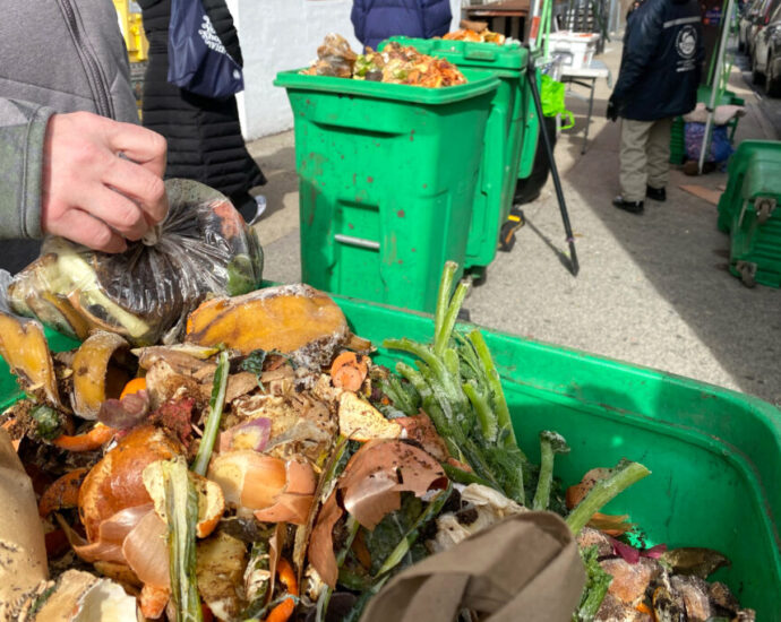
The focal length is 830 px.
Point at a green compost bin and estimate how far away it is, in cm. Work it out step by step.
Location: (385, 182)
Endpoints: (371, 300), (396, 85)
Size in pixels = √((396 - 371)² + (300 - 85)²) = 216 px
Actual size ≈ 75.1 cm
Distance from the camera = focal length · actual size / size in pixels = 830 · 75.1 / 216 = 288.6 cm
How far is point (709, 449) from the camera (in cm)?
178.6
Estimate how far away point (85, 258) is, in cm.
184.5
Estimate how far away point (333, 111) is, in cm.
278.8
